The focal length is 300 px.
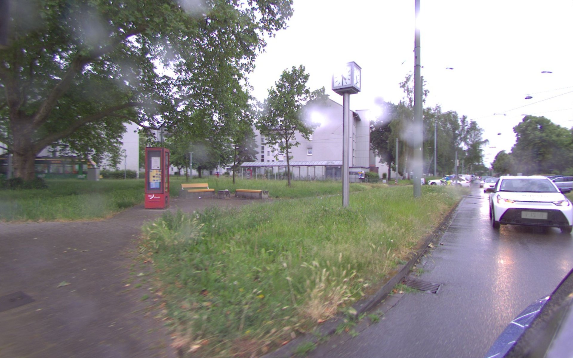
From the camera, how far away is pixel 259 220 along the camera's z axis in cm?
719

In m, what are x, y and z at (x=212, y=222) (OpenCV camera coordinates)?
(-1.66, 1.07, 7.04)

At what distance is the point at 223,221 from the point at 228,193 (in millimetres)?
9787

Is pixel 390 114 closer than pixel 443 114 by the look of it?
Yes

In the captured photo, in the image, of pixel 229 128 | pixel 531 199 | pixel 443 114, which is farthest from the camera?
pixel 443 114

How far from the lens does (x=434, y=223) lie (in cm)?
840

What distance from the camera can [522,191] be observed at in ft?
27.2

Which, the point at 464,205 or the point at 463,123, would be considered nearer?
the point at 464,205

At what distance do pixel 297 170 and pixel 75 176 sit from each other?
3299cm

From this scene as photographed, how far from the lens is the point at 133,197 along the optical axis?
12667 mm

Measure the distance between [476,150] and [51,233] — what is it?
79524mm

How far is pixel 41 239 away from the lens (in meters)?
6.28

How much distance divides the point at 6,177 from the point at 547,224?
859 inches

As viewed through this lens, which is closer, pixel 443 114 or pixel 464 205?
pixel 464 205

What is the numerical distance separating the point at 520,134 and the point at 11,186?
78484mm

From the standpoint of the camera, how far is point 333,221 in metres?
7.18

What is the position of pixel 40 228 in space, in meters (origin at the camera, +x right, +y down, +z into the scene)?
(-5.95, 1.25, 7.26)

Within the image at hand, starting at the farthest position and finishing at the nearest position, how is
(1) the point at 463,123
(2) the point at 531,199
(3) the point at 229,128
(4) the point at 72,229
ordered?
(1) the point at 463,123
(3) the point at 229,128
(2) the point at 531,199
(4) the point at 72,229

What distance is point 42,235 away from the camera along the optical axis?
21.3 feet

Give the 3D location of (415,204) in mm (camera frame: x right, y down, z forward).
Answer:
(4290, 908, 9554)

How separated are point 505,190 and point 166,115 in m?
15.5

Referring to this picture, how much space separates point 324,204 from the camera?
9.45 metres

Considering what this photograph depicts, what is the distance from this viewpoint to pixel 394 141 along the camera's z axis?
159ft
